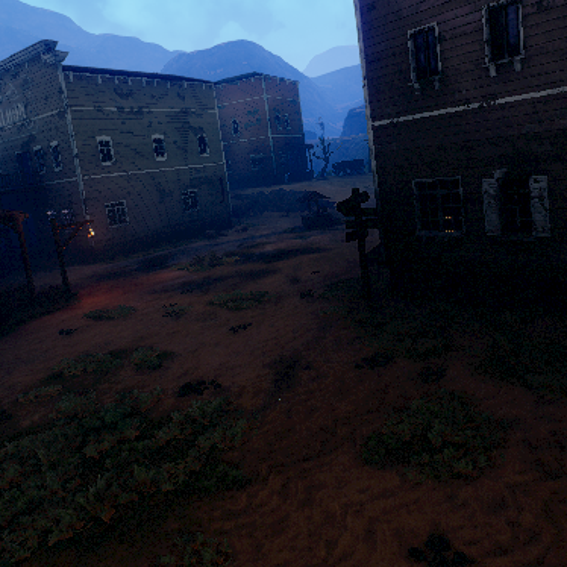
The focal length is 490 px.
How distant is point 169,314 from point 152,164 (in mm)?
19042

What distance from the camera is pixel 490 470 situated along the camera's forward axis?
6.37m

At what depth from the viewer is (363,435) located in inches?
297

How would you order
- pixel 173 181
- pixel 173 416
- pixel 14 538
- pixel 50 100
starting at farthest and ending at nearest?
pixel 173 181
pixel 50 100
pixel 173 416
pixel 14 538

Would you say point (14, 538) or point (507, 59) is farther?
point (507, 59)

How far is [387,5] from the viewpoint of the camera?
469 inches

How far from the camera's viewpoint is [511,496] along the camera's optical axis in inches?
233

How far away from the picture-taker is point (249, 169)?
1975 inches

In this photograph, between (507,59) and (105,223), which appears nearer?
(507,59)

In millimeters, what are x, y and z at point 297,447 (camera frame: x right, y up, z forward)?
(235, -2384, 7584)

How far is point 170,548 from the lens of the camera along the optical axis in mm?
6099

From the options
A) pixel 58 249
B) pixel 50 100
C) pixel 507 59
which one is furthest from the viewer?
pixel 50 100

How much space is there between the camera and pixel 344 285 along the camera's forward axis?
1593 centimetres

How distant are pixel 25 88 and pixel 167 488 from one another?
30358 millimetres

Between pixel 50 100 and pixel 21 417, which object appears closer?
pixel 21 417

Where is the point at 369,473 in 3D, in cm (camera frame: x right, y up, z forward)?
(114, -244, 668)

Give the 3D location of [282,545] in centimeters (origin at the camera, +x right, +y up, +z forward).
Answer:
(1, -285, 582)

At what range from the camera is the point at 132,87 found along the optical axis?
99.5ft

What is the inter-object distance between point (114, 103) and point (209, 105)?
8.17 metres

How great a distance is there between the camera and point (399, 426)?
750 cm

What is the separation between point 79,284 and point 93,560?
1881 cm

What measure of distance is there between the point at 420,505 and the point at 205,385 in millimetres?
5420

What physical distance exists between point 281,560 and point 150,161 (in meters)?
29.8
